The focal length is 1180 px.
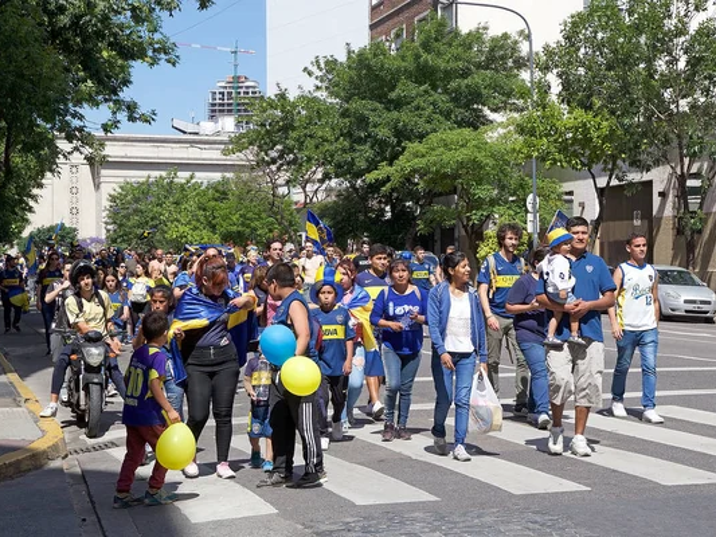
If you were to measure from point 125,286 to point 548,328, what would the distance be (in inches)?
510

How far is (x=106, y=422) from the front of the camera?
13010 mm

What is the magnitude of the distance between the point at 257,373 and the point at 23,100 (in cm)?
1325

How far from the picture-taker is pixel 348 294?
38.8 ft

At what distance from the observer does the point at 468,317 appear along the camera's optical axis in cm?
978

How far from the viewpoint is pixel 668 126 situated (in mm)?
33720

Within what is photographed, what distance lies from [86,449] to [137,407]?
3263 millimetres

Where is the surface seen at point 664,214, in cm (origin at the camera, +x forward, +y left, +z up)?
(3911, -1021, 181)

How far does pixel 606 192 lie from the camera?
4269 centimetres

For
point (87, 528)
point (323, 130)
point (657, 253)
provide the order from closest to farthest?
point (87, 528) → point (657, 253) → point (323, 130)

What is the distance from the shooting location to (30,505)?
340 inches

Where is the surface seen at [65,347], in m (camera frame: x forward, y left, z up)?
(12.80, 3.17, -0.85)

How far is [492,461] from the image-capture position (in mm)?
9595

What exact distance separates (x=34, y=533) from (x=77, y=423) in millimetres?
5181

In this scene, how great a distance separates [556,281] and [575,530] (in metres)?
3.15

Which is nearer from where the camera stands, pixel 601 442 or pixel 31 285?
pixel 601 442

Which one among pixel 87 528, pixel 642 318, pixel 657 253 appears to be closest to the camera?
pixel 87 528

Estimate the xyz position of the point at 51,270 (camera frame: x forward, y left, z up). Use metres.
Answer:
(22.32, 5.78, -0.04)

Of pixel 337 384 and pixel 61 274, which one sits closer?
pixel 337 384

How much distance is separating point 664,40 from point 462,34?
51.1 feet

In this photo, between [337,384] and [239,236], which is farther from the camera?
[239,236]

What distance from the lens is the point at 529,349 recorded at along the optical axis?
440 inches

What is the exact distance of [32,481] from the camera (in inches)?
381
